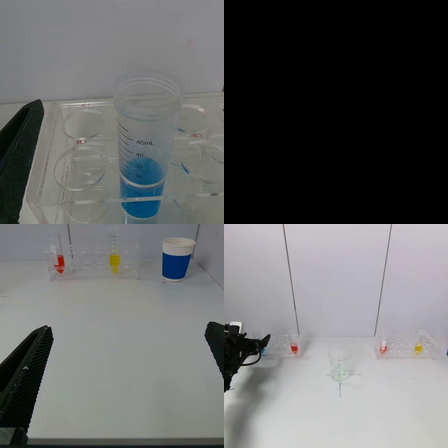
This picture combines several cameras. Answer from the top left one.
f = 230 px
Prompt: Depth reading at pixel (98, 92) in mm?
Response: It's roughly 298 millimeters from the lens.

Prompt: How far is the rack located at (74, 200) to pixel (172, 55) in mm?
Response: Somewhere around 188 millimeters.

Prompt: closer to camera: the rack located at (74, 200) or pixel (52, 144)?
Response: The rack located at (74, 200) is nearer the lens.

